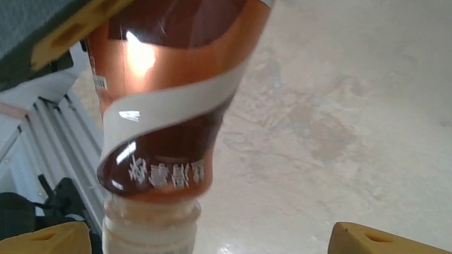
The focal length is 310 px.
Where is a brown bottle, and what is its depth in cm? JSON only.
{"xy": [168, 57], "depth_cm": 7.8}
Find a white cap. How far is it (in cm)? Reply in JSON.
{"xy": [136, 252], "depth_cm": 9.5}
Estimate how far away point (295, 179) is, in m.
0.301
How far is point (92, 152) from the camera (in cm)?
48.5
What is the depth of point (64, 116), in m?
0.564
